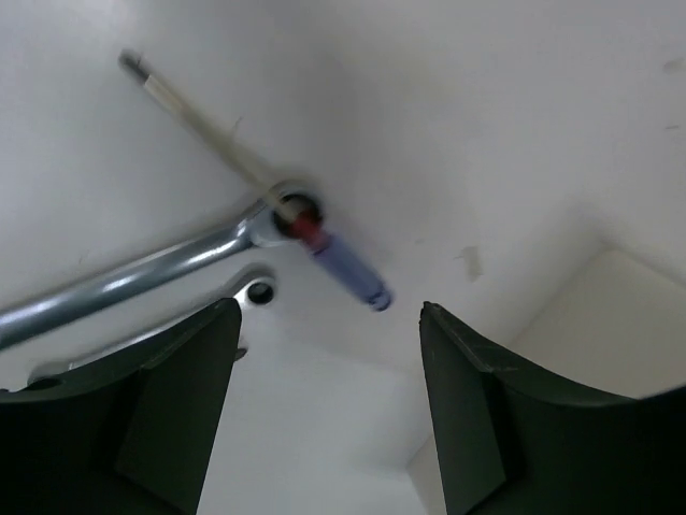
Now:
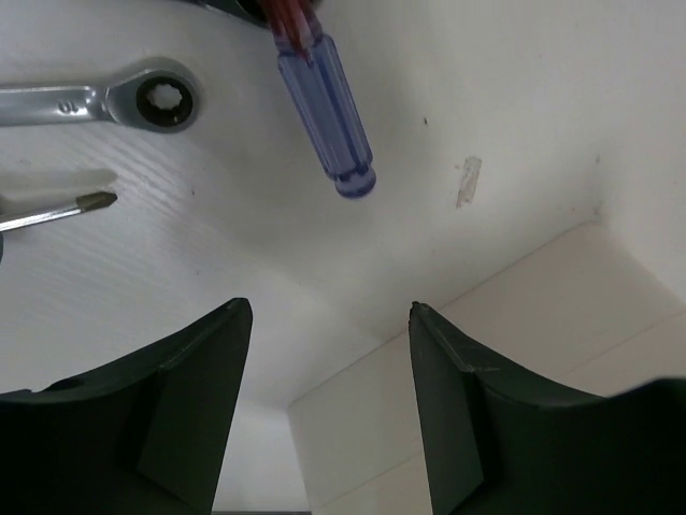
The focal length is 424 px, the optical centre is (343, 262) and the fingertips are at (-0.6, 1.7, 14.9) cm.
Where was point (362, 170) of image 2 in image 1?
[380, 294]
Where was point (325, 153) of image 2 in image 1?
[354, 293]
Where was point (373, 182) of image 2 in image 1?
[391, 297]
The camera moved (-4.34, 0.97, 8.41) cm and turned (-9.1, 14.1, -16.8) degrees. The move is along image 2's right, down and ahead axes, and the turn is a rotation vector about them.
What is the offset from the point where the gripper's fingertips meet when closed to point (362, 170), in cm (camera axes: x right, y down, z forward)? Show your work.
Same point in image 1: (380, 294)
Lens distortion: small
Corrected for the turn = (380, 294) rotated by (9.1, -14.1, 16.8) degrees = (275, 221)
Disparity in x = 275 - 362 = -87 px
Pixels from centre = 275 - 343 = -68 px
Depth = (focal length * move right - pixels from centre * move ahead) / disparity = (424 * (-4.34) - (-68) * 8.41) / (-87) = (-1840.16 - (-571.88)) / (-87) = -1268.28 / (-87) = 14.6 cm
Right of the camera = (x - centre x) * depth / focal length = (362 - 343) * 14.6 / 424 = 0.7 cm
Down from the camera = (y - centre y) * depth / focal length = (170 - 262) * 14.6 / 424 = -3.2 cm
From the fingertips = (right, down, depth) - fingertips = (0.7, -3.2, 14.6) - (-0.6, 1.7, 14.9) = (1.3, -4.9, -0.3) cm
Is that point where the fingertips would close? no
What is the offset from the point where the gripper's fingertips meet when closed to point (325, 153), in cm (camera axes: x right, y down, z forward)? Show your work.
Same point in image 1: (354, 293)
Lens distortion: small
Corrected for the turn = (354, 293) rotated by (9.1, -14.1, 16.8) degrees = (250, 212)
Disparity in x = 250 - 325 = -75 px
Pixels from centre = 250 - 343 = -93 px
Depth = (focal length * move right - pixels from centre * move ahead) / disparity = (424 * (-4.34) - (-93) * 8.41) / (-75) = (-1840.16 - (-782.13)) / (-75) = -1058.03 / (-75) = 14.1 cm
Right of the camera = (x - centre x) * depth / focal length = (325 - 343) * 14.1 / 424 = -0.6 cm
Down from the camera = (y - centre y) * depth / focal length = (153 - 262) * 14.1 / 424 = -3.6 cm
From the fingertips = (right, down, depth) - fingertips = (-0.6, -3.6, 14.1) - (-0.6, 1.7, 14.9) = (0.0, -5.3, -0.8) cm
Is that point where the fingertips would close? no
